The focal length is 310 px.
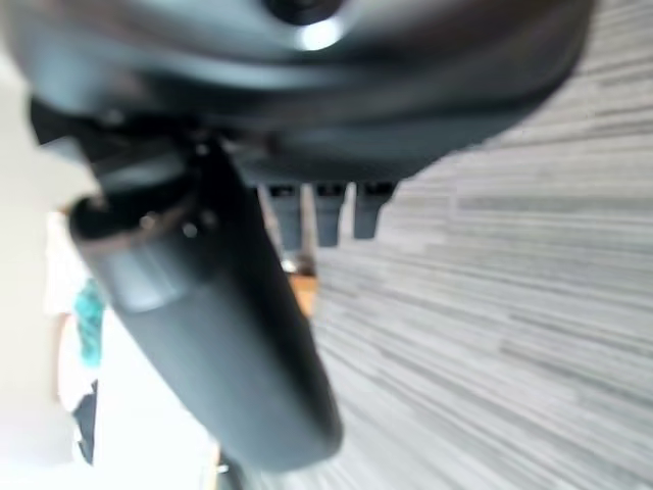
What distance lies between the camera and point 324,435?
77 millimetres

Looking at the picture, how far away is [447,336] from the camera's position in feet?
2.46

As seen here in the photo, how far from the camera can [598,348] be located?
514mm

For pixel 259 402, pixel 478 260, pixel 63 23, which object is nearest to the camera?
pixel 63 23

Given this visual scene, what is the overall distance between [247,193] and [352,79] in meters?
0.03

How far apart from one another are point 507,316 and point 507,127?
0.69 metres

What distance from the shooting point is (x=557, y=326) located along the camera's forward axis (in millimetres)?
565

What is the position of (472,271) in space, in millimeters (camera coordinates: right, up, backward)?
(335, -35, -700)

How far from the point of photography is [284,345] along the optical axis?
2.50 inches

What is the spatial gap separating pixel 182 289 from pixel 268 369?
0.02 meters

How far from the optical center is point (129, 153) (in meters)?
0.05

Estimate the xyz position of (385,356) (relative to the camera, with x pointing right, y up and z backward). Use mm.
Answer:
(176, -297, -907)

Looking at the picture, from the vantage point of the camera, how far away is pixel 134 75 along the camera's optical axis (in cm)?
4.5

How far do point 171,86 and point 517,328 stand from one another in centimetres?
72.7

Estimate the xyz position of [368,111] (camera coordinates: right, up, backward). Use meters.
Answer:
(0.007, 0.024, -0.052)

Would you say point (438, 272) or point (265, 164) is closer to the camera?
point (265, 164)

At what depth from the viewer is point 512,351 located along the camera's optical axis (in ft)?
2.06

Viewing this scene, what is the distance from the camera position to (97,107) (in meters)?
0.05

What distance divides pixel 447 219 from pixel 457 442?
527mm

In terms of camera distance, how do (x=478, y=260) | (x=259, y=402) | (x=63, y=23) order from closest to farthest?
1. (x=63, y=23)
2. (x=259, y=402)
3. (x=478, y=260)

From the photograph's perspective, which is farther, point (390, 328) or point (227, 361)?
point (390, 328)

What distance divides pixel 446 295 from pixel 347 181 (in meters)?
0.74

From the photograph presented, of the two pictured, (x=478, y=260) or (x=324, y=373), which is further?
(x=478, y=260)
